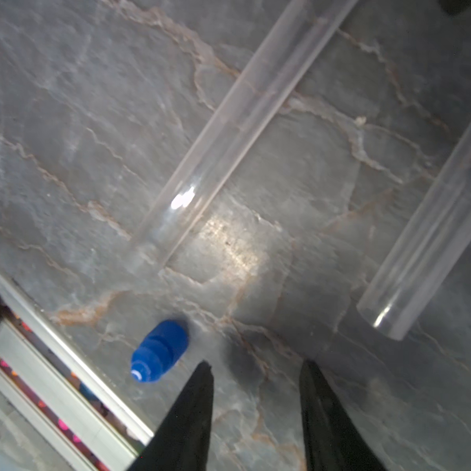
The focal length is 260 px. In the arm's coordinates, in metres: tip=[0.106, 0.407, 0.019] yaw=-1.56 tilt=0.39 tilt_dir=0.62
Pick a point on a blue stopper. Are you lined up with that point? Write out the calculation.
Blue stopper: at (162, 347)
Spot straight below the gripper: (261, 363)
Offset right in the image: about -0.036 m
Offset up in the image: about 0.007 m
Image right, in the arm's axes = (cos(yaw), sin(yaw)) = (cos(-1.56), sin(-1.56)) = (0.011, -1.000)
Image up, in the arm's axes = (-sin(yaw), cos(yaw)) = (1.000, 0.011)
Move = offset right * image right + offset up * image up = -0.036 * (0.011, -1.000) + 0.007 * (1.000, 0.011) = (0.007, 0.036) m
Target = tip + move = (0.106, 0.407) + (0.007, 0.036) = (0.113, 0.443) m
Length of the move = sqrt(0.007^2 + 0.036^2) = 0.037 m
Lined up (within 0.02 m)? 0.037 >= 0.02, so no
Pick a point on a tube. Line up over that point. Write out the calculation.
Tube: at (408, 272)
Spot straight below the gripper: (261, 363)
Offset right in the image: about 0.048 m
Offset up in the image: about 0.038 m
Image right, in the arm's axes = (cos(yaw), sin(yaw)) = (cos(-1.56), sin(-1.56)) = (0.011, -1.000)
Image up, in the arm's axes = (-sin(yaw), cos(yaw)) = (1.000, 0.011)
Move = offset right * image right + offset up * image up = 0.048 * (0.011, -1.000) + 0.038 * (1.000, 0.011) = (0.039, -0.048) m
Target = tip + move = (0.106, 0.407) + (0.039, -0.048) = (0.145, 0.359) m
Length of the move = sqrt(0.039^2 + (-0.048)^2) = 0.062 m
Lined up already (within 0.02 m)? 0.062 >= 0.02, so no
